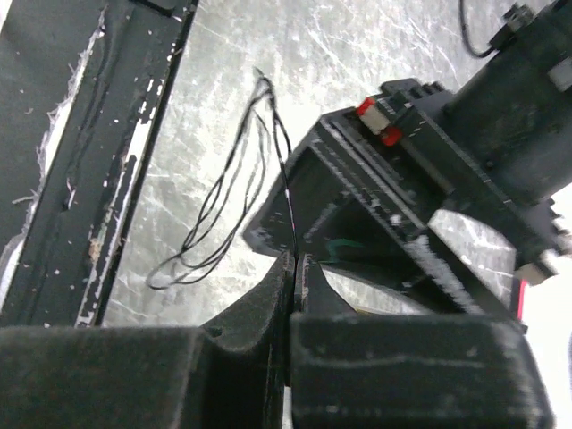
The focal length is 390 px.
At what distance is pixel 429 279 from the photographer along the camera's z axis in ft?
0.432

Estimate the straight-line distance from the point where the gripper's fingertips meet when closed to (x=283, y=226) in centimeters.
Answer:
2.6

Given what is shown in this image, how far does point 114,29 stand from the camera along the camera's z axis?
13.35 inches

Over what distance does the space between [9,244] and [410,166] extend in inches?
11.74

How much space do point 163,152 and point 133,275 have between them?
110mm

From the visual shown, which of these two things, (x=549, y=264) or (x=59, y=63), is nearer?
(x=549, y=264)

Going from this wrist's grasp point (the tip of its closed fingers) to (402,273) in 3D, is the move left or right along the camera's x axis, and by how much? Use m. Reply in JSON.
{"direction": "right", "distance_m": 0.038}

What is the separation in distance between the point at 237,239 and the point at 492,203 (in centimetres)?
27.9

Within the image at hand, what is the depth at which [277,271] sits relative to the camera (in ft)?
0.391

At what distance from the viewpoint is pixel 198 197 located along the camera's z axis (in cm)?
36.6

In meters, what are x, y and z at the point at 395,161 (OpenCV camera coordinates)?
(0.040, -0.020, 0.140)

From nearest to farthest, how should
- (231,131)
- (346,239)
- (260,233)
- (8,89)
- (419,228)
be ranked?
(419,228) → (346,239) → (260,233) → (8,89) → (231,131)

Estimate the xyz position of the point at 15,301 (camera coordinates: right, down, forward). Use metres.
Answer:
(-0.200, 0.065, 0.301)

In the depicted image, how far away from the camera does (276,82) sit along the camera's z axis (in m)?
0.407

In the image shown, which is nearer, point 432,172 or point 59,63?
point 432,172

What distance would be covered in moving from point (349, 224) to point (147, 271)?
24.6 centimetres

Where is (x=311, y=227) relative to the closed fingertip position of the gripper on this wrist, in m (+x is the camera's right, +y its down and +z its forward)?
(0.005, -0.013, 0.012)

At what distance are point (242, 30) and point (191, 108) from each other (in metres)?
0.101

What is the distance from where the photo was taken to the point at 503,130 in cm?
13.1

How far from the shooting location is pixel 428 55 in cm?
51.0

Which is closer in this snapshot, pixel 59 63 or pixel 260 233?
pixel 260 233

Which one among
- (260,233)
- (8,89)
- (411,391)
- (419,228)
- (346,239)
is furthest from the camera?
(8,89)

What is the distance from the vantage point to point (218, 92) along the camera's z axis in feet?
1.246

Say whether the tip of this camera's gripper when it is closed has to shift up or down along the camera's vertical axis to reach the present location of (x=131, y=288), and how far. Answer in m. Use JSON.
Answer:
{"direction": "down", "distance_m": 0.044}

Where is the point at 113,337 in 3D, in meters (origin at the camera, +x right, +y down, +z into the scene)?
(-0.015, 0.010, 0.034)

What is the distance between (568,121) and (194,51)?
1.094 feet

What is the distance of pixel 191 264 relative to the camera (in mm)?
360
